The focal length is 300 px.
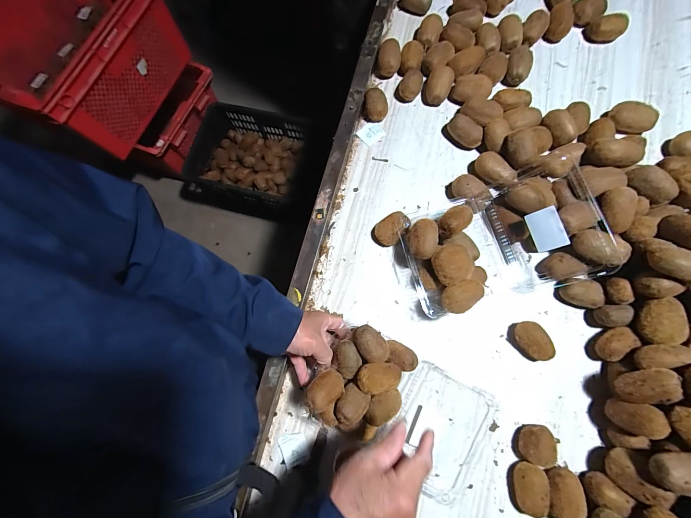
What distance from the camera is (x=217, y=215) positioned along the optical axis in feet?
4.85

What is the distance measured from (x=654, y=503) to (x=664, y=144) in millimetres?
601

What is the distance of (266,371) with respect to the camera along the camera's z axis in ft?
1.53

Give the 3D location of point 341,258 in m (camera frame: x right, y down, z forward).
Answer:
(-0.007, 0.000, 0.529)

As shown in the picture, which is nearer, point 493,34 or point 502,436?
point 502,436

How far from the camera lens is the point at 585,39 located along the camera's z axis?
65.7 centimetres

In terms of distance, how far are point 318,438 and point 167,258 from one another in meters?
0.34

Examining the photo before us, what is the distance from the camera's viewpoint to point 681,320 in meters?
0.42

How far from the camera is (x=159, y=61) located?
4.022 feet

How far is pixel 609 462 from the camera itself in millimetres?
416

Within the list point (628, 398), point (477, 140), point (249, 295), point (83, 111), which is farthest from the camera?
point (83, 111)

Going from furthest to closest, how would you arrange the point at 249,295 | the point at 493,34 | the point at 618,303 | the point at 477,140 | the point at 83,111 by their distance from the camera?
1. the point at 83,111
2. the point at 493,34
3. the point at 477,140
4. the point at 618,303
5. the point at 249,295

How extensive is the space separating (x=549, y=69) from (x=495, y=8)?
187 millimetres

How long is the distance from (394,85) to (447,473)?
2.307 ft

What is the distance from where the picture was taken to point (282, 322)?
381 millimetres

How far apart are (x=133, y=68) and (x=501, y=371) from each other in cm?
149.8

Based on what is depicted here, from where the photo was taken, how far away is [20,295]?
0.17 metres

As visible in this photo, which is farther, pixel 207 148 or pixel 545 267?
pixel 207 148

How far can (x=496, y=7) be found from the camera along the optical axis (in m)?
0.67

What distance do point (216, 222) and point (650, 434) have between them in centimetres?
154.9

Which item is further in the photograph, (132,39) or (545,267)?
(132,39)

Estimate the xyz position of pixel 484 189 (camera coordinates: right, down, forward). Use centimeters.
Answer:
(23.3, -11.7, 50.8)

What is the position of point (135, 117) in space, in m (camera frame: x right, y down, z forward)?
(-0.823, -0.552, 1.191)
